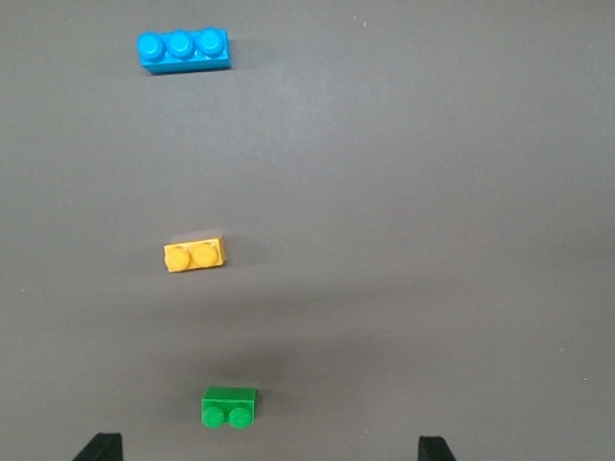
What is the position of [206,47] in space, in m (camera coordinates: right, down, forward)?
(-0.106, -0.192, 0.534)

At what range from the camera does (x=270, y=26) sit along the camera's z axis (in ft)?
1.92

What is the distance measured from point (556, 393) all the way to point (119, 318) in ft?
1.89

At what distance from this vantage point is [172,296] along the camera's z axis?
0.61 metres

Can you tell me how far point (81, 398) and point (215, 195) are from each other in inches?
12.14

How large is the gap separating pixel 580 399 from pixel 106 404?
622mm

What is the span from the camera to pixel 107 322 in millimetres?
606

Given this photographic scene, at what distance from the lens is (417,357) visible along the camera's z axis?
25.02 inches

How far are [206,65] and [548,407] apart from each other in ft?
2.00

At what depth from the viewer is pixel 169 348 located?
2.015ft

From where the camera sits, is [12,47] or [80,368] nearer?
[12,47]

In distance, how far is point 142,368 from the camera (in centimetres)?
61.5

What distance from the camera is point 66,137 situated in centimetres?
58.2

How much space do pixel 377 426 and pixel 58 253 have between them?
456mm

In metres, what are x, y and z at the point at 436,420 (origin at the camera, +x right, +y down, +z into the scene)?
(0.170, 0.251, 0.646)

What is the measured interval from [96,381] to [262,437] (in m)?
0.22

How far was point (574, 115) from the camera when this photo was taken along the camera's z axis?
2.025 ft

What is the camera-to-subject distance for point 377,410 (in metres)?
0.64

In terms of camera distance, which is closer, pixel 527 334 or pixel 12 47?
pixel 12 47

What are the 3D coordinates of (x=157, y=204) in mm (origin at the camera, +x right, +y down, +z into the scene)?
(-178, -31, 596)

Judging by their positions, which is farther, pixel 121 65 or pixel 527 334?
pixel 527 334
